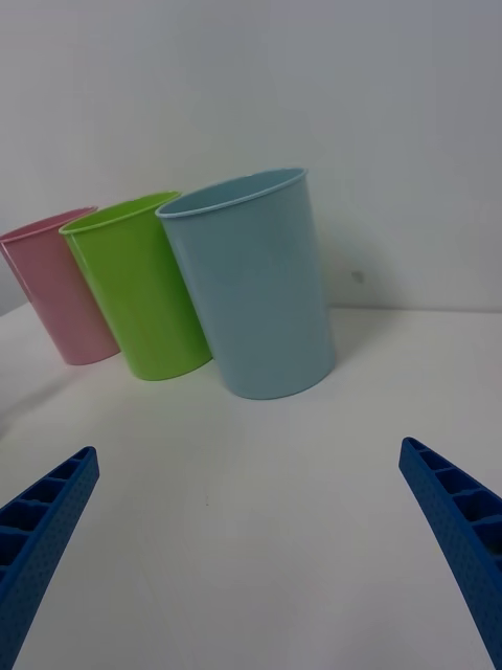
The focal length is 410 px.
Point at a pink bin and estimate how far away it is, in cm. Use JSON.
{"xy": [44, 266], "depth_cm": 58.5}
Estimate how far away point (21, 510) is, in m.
0.120
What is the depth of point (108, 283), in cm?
50.4
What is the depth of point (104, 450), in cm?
46.7
